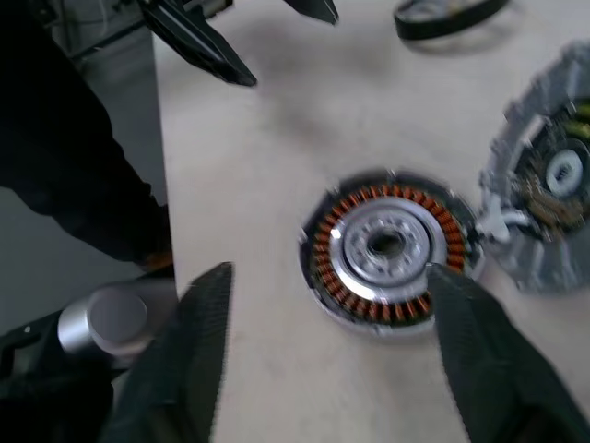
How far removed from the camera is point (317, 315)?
0.660 feet

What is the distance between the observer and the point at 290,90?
295 mm

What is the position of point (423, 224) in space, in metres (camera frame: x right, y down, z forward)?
(0.070, 0.002, 0.188)

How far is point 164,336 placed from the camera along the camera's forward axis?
7.4 centimetres

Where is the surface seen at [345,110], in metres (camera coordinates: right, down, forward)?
(0.042, -0.082, 0.270)

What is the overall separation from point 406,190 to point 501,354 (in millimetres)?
141

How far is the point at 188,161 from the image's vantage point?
284 mm

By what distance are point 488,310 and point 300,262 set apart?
0.113 m

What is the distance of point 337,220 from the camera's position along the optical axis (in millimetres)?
203

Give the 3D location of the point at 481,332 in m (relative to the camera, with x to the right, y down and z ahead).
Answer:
(0.040, 0.023, 0.074)

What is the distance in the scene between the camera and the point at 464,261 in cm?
17.5

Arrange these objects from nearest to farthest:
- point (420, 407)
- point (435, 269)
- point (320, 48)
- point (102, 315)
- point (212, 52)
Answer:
1. point (435, 269)
2. point (420, 407)
3. point (212, 52)
4. point (320, 48)
5. point (102, 315)

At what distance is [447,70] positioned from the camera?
0.869 feet

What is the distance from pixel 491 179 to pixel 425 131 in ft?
0.272

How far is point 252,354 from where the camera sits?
199 millimetres

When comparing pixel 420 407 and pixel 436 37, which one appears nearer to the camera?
pixel 420 407

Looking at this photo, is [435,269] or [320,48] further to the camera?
[320,48]

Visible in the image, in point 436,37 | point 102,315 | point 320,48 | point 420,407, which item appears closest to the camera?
point 420,407

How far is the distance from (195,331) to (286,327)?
0.133m

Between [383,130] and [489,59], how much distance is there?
96mm

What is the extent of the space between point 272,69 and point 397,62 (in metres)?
0.104

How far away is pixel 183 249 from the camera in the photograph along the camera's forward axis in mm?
245

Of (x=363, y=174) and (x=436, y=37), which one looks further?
(x=436, y=37)
